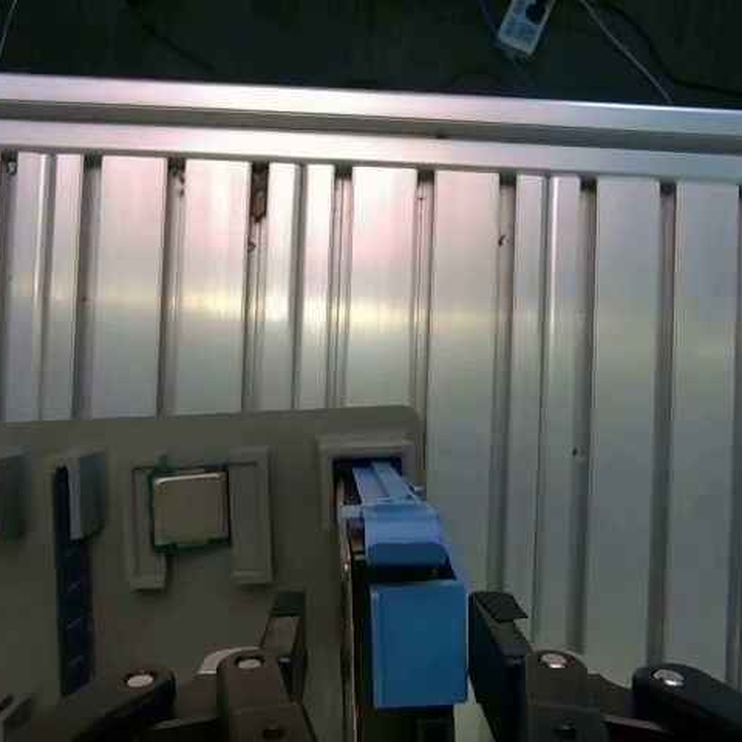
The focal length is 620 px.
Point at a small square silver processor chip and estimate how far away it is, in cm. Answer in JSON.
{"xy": [187, 510], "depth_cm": 27.1}
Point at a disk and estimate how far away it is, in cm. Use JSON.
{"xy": [407, 619], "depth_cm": 13.1}
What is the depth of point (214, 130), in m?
0.292
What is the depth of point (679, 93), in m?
1.166
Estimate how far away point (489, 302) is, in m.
0.295
